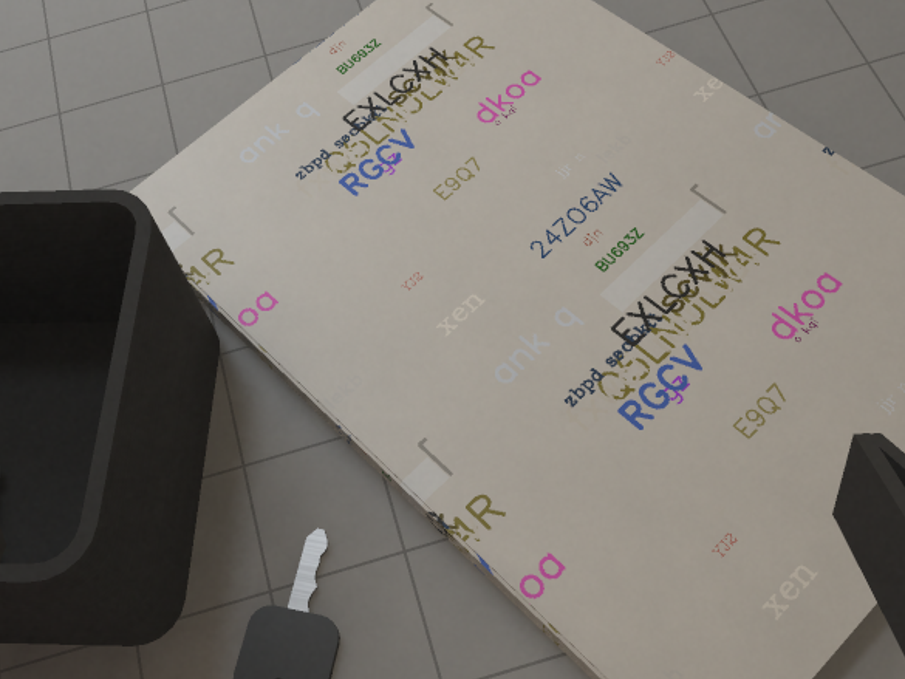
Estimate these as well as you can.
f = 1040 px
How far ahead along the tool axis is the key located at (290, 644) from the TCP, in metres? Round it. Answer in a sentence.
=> Only counting the approach direction, the key located at (290, 644) is forward of the fingertip plane by 0.10 metres.
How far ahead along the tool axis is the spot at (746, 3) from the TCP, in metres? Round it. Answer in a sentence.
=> Only counting the approach direction, the spot at (746, 3) is forward of the fingertip plane by 0.28 metres.
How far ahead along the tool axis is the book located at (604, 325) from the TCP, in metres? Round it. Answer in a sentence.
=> Only counting the approach direction, the book located at (604, 325) is forward of the fingertip plane by 0.16 metres.
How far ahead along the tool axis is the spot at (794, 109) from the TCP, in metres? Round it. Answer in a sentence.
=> Only counting the approach direction, the spot at (794, 109) is forward of the fingertip plane by 0.23 metres.
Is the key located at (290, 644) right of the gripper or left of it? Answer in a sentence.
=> For alignment with the key located at (290, 644), the direction of travel is left.
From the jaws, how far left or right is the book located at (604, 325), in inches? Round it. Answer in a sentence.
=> The sideways correction needed to align the end effector with the book located at (604, 325) is 2 inches to the right.
